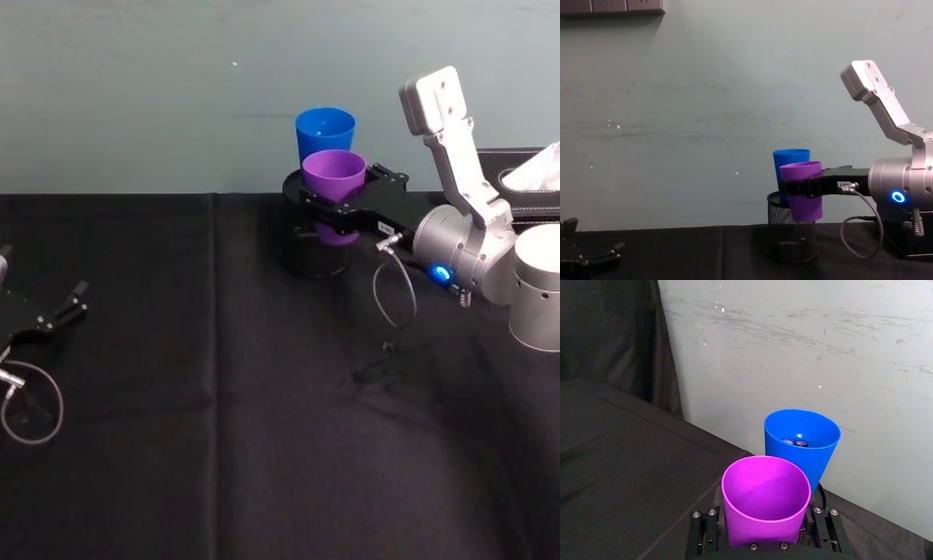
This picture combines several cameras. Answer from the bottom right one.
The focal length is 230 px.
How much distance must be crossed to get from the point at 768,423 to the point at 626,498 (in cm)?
25.5

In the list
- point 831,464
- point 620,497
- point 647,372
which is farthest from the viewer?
point 647,372

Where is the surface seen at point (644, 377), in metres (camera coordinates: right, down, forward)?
(-0.368, -0.157, 0.826)

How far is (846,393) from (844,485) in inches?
11.37

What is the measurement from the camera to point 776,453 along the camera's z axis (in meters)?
0.199

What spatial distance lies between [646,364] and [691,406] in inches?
9.51

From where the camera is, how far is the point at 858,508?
0.334 meters

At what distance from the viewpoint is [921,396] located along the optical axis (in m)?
0.451

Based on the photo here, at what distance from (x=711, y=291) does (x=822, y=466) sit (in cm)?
63.2

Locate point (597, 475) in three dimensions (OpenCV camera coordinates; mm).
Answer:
(-241, 90, 370)

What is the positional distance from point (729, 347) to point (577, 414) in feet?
1.419

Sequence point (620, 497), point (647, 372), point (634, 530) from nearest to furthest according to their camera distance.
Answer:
point (634, 530)
point (620, 497)
point (647, 372)

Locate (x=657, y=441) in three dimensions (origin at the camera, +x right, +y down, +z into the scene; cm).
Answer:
(-17.3, 4.2, 44.5)

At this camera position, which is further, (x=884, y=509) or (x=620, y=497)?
(x=884, y=509)

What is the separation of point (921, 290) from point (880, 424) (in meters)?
0.268

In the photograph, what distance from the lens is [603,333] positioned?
0.656 metres

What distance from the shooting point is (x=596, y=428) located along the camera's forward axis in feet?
1.554

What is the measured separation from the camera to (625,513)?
1.036 ft

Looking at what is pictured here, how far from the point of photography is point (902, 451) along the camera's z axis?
1.710 ft

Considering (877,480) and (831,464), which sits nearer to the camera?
(877,480)

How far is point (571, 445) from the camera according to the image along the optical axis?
0.427m

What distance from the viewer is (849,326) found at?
47.5 cm

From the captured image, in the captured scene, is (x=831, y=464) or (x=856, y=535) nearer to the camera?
(x=856, y=535)
